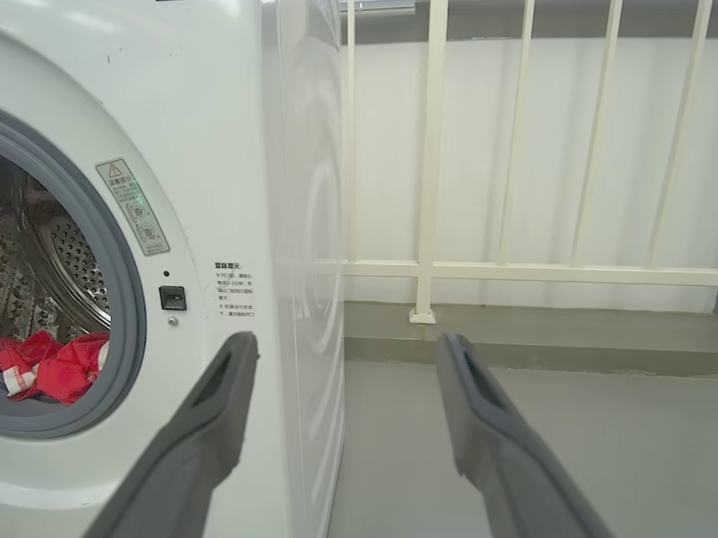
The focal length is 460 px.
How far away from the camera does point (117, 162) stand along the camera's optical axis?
1.173 ft

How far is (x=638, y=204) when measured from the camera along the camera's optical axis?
131.3 cm

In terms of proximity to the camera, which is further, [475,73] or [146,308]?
[475,73]

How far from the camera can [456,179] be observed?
4.440 ft

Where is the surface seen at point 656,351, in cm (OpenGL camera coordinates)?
(76.2, -21.4, -118.6)

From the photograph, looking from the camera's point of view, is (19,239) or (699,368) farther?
(699,368)

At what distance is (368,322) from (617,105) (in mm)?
883

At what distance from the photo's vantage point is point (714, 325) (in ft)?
4.364

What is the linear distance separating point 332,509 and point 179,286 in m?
0.539

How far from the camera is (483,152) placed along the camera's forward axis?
1328 millimetres

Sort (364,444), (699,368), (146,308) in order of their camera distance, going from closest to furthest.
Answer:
(146,308) → (364,444) → (699,368)

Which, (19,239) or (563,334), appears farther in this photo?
(563,334)

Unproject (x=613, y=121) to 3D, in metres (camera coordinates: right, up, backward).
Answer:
(0.674, 0.391, -1.272)

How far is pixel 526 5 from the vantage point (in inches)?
47.80

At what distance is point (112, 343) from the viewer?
0.401 m

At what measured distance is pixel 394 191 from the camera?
4.503 feet

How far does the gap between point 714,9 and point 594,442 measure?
114.0 centimetres

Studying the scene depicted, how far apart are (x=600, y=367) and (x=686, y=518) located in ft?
1.673

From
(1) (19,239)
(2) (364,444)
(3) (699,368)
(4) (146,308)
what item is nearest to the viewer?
(4) (146,308)

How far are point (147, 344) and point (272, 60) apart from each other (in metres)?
0.264

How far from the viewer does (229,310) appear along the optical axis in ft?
1.196

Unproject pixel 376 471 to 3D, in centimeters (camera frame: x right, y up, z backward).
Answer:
(3.1, -38.8, -84.1)

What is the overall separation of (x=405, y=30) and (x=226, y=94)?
1.106 meters
